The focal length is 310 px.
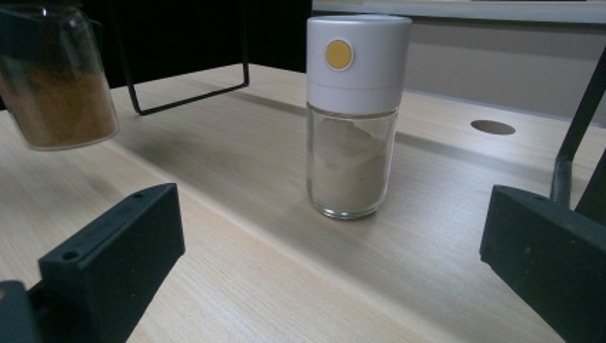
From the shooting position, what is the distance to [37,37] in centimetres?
21.9

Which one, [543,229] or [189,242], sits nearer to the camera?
[543,229]

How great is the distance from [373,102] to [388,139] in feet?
0.123

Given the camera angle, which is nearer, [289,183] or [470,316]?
[470,316]

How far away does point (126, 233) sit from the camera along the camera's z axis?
6.6 cm

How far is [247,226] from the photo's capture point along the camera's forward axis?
24.4cm

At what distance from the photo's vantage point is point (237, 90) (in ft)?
1.858

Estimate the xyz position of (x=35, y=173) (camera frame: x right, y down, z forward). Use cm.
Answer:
(-26.9, 0.2, 31.1)

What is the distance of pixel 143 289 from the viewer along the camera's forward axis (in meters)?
0.072

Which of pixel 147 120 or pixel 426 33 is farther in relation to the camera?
pixel 426 33

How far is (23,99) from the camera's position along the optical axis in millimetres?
232

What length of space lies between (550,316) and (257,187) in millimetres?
243

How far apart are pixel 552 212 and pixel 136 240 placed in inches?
3.85

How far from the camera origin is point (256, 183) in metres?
0.300

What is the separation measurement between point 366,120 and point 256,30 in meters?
1.100

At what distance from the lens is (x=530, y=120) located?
456mm

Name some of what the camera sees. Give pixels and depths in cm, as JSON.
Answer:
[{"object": "spice jar", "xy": [60, 79], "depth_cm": 23.5}, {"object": "white-capped jar", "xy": [355, 113], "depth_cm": 20.5}]

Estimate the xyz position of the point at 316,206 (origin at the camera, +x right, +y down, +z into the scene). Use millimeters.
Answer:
(12, 29, 262)
